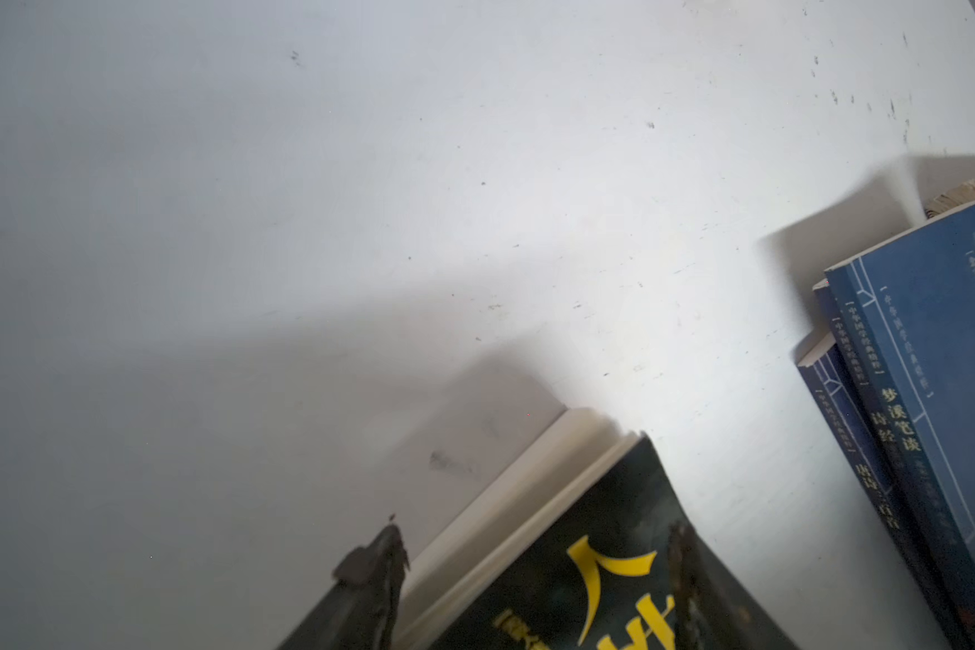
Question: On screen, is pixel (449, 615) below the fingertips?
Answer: yes

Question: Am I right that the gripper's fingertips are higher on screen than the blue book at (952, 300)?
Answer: no

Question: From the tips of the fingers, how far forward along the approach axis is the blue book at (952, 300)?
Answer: approx. 9.8 centimeters

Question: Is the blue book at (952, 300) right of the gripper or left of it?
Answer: right

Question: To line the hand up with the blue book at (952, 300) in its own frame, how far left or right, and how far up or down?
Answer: right by 19.6 centimeters / up by 2.1 centimeters

